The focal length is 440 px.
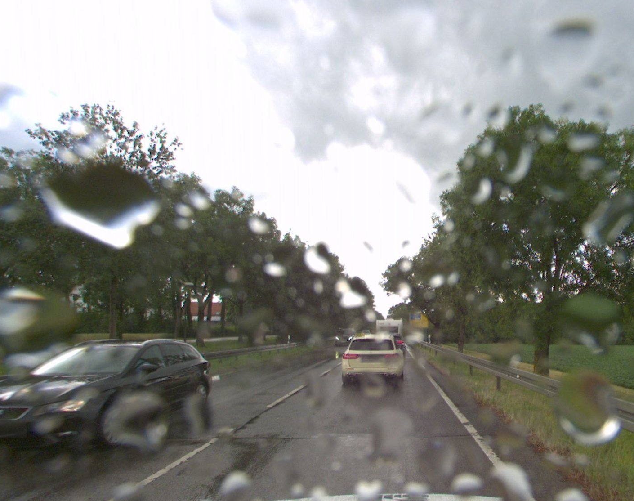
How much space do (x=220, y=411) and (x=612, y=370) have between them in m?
26.0

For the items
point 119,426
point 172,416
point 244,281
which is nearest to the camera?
point 119,426

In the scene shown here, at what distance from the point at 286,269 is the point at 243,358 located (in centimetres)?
1992

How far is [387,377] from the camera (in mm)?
11574

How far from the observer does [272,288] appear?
3870 centimetres

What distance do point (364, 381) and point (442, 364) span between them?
23.5ft

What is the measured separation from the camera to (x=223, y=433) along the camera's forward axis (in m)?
6.55

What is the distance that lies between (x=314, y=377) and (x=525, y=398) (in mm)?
7756

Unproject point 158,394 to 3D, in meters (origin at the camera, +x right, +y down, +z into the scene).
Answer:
(-2.49, 2.30, 7.19)

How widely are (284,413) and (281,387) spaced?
392cm

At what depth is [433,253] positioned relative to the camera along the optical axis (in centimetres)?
3317

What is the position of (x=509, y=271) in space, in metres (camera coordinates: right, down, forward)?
(6.15, 0.61, 13.24)

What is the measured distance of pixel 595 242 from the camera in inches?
523

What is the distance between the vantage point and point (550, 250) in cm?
1440

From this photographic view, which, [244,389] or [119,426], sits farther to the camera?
[244,389]

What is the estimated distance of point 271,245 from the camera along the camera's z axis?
37.4 metres

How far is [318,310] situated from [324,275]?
27.8 feet

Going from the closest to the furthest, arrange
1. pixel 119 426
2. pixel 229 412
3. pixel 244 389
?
pixel 119 426 → pixel 229 412 → pixel 244 389

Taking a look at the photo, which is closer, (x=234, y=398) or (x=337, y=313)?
(x=234, y=398)

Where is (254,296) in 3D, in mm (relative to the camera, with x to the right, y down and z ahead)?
(-5609, 4366, 42073)

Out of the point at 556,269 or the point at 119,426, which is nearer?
the point at 119,426

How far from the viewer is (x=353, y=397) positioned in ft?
31.8

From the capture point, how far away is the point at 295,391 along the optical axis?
11195 mm
